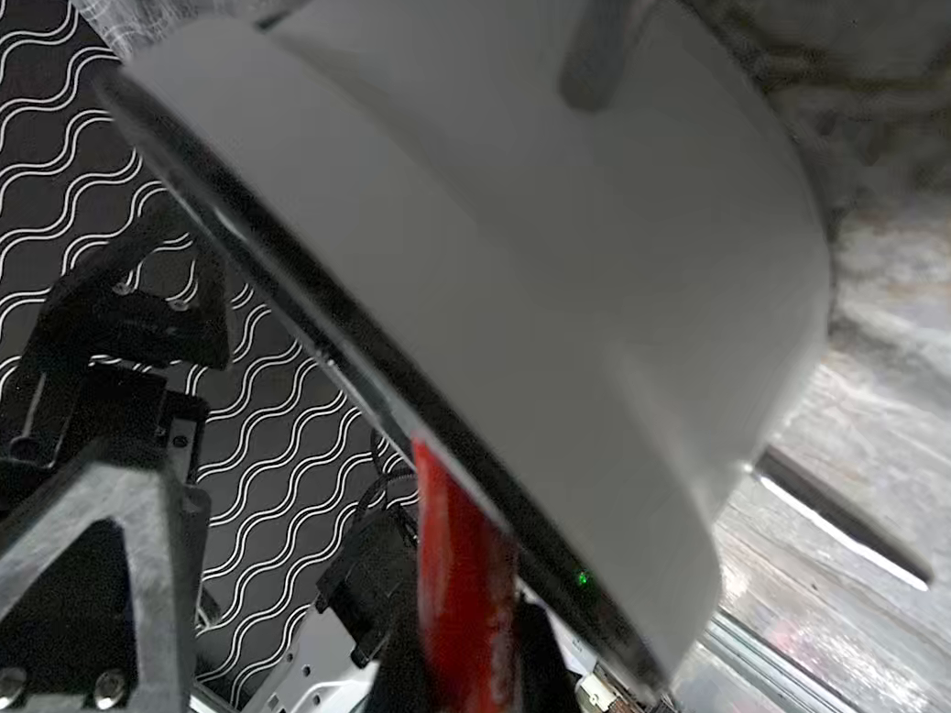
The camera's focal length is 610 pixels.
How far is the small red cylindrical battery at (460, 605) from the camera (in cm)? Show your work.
Physical size ≈ 1.2 cm
Endpoints: (418, 606), (513, 604)
Size in the image = √((513 − 418)² + (606 − 604)²) = 95 px
Depth = focal length × physical size ÷ size in the image = 610 × 1.2 ÷ 95 = 7.7 cm
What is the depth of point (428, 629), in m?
0.077
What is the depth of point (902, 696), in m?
0.180
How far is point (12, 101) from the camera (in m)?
0.575
